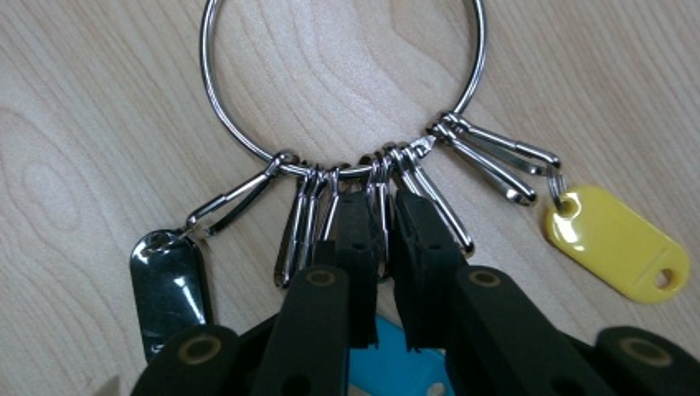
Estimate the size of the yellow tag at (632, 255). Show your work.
True size ≈ 4.4 cm
Endpoints: (563, 205), (678, 289)
Apparent size = sqrt((678 - 563)^2 + (289 - 205)^2) = 142 px
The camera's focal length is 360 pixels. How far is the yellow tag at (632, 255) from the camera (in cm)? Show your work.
Depth = focal length * true size / apparent size = 360 * 4.4 / 142 = 11.2 cm
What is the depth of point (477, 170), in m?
0.113
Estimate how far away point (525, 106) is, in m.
0.113
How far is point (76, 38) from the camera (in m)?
0.110
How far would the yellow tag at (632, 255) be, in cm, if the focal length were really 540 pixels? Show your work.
Depth = focal length * true size / apparent size = 540 * 4.4 / 142 = 16.7 cm
